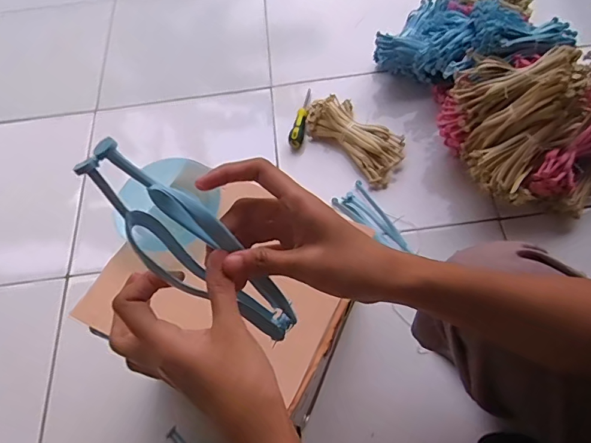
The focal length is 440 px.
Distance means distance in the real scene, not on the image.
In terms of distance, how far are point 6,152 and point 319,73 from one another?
89.4 cm

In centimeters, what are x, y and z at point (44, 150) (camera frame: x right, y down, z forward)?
(-60.3, -17.1, 110.3)

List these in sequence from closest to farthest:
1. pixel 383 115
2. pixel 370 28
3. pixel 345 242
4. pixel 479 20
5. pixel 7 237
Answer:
pixel 345 242 < pixel 479 20 < pixel 383 115 < pixel 7 237 < pixel 370 28

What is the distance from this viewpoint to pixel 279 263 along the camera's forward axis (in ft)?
0.89

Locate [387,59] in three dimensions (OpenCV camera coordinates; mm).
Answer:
(183, -321, 859)

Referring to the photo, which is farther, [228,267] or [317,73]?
[317,73]

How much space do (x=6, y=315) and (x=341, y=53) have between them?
1.10 metres

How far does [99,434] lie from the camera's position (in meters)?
0.70

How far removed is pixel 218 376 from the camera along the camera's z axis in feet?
0.79

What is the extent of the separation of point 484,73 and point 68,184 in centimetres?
100.7

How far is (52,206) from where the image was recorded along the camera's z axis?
1.15 meters

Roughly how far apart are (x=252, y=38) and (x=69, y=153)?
636 millimetres

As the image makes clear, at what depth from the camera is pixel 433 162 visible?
39.27 inches

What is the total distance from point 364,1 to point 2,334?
114.2 cm

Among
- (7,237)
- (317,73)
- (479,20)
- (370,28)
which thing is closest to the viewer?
(479,20)

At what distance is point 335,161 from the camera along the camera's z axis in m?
0.92

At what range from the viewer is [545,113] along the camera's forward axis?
65.6cm

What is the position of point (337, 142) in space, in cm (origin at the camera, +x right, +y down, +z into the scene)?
(8.4, -15.6, 86.4)

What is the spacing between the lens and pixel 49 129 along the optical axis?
42.91 inches

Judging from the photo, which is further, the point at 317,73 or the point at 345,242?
the point at 317,73

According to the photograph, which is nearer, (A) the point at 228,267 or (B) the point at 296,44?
(A) the point at 228,267

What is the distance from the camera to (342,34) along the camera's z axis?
1309mm

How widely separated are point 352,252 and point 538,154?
56.2 cm
